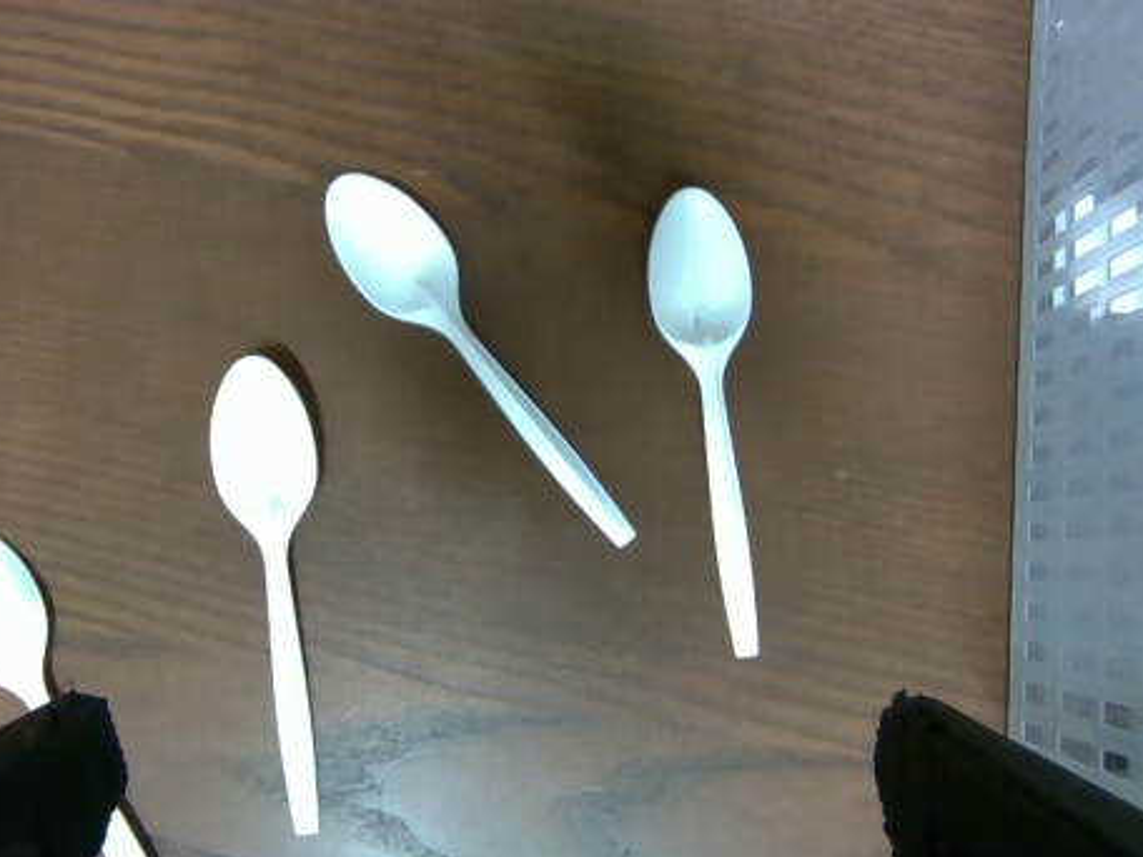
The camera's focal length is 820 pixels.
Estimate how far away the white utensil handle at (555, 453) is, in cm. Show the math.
Real span ~ 10.2 cm
Edge pixels: (452, 324), (626, 542)
Span in pixels = sqrt((626 - 452)**2 + (542 - 324)**2) = 279 px
Distance from the camera = focal length * real span / span in pixels = 820 * 10.2 / 279 = 30.0 cm
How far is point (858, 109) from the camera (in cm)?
31.6
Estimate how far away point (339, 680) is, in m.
0.292
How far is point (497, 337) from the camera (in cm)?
30.6
